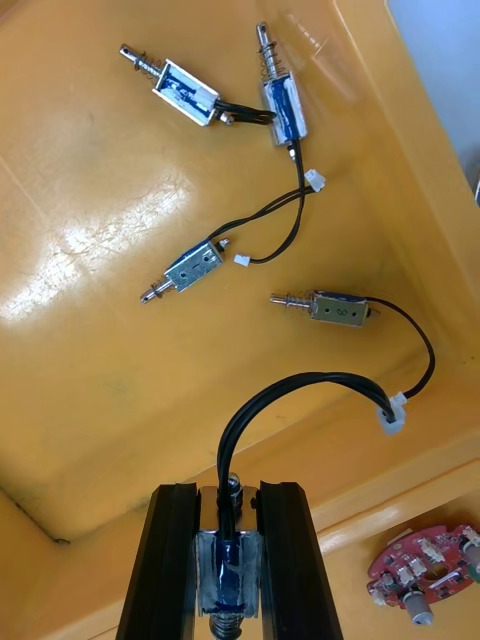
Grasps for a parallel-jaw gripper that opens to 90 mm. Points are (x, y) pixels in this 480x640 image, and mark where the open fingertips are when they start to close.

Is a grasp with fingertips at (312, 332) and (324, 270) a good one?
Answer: Yes

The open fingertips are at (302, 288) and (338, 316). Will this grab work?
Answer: No

